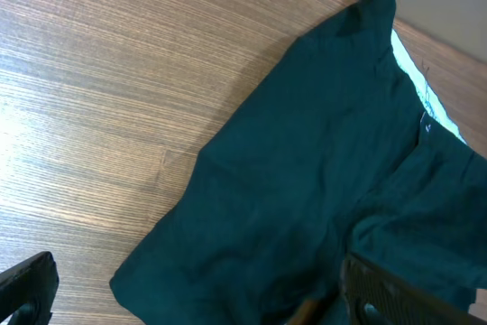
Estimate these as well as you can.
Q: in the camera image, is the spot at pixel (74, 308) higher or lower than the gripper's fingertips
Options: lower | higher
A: lower
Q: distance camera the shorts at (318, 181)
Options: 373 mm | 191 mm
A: 373 mm
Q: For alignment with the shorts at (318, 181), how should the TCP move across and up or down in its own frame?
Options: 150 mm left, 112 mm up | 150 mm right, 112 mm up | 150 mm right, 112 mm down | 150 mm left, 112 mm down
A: 150 mm right, 112 mm down
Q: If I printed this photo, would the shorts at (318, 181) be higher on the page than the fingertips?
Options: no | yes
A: yes
